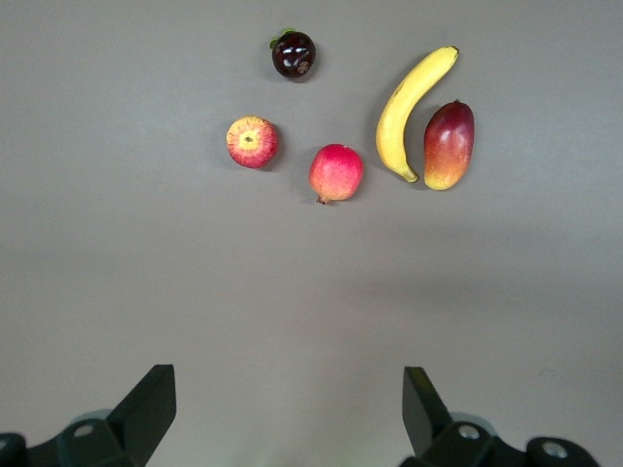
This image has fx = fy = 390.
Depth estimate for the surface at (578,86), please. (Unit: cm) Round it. 55 cm
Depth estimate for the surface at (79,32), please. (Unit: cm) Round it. 58 cm
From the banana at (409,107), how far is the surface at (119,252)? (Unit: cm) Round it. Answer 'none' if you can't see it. 50 cm
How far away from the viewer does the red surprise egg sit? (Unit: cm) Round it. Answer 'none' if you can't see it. none
